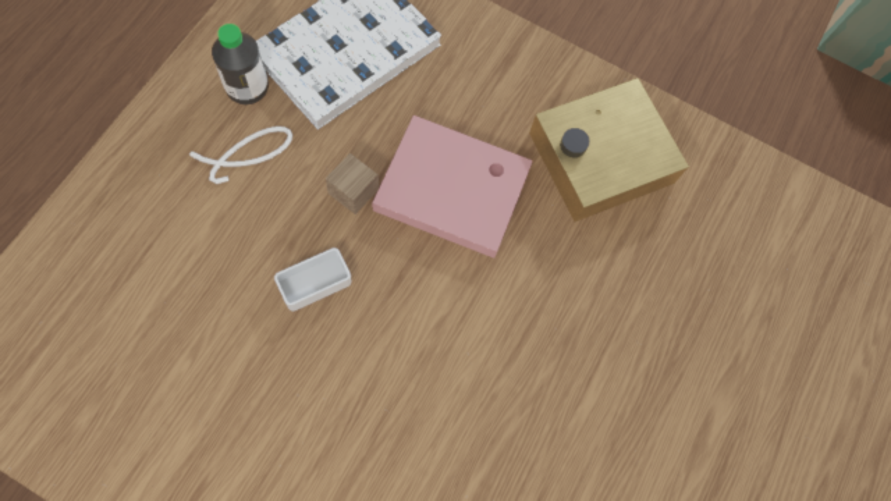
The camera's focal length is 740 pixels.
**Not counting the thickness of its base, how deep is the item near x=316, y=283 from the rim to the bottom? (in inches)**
1.1

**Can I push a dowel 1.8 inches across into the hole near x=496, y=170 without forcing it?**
No

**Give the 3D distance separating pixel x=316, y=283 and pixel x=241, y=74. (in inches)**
12.1

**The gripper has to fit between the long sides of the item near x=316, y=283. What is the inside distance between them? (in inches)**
1.7

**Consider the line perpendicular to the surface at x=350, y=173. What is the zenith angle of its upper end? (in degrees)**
0

